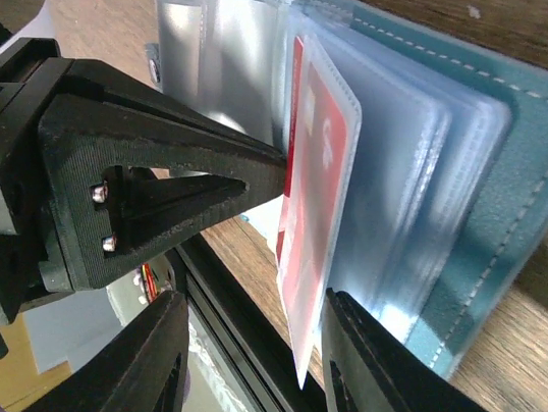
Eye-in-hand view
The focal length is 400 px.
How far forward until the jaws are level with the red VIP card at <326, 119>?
13 mm
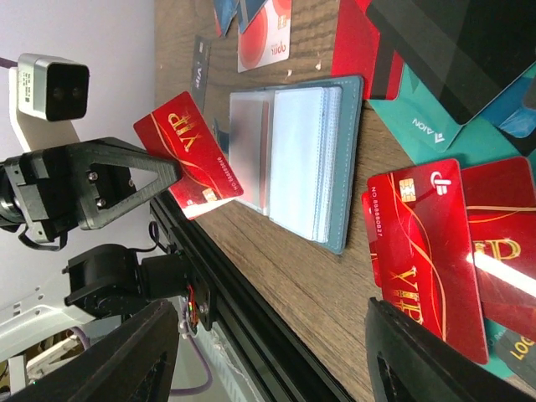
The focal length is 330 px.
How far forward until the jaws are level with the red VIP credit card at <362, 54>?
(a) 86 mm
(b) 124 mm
b
